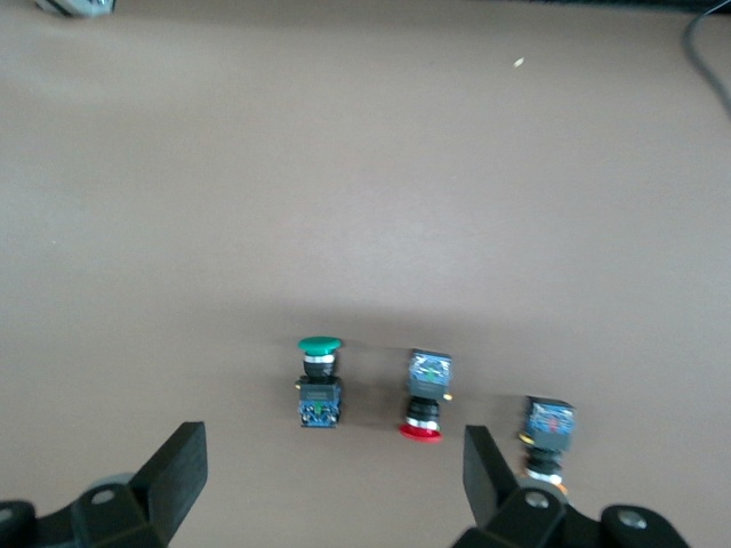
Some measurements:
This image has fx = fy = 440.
The distance from the fingertips to the green-capped button is 9.1 inches.
